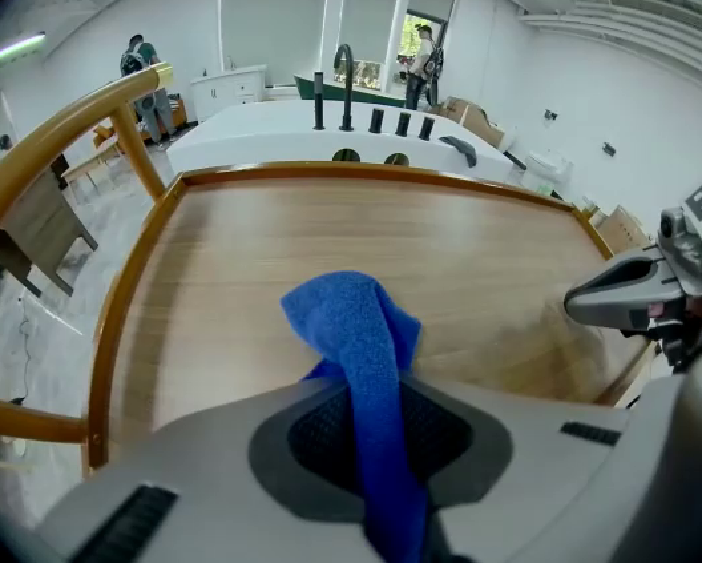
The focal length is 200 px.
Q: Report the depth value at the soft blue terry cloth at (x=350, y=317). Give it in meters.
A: 0.098 meters
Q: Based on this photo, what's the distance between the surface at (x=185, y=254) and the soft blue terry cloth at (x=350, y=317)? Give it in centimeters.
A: 15.7 centimeters
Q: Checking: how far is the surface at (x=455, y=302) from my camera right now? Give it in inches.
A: 5.6 inches
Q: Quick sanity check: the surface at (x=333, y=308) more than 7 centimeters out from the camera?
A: yes
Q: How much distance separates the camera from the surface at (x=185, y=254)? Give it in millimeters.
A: 150 millimeters
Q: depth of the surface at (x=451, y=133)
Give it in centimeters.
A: 77.5 centimeters
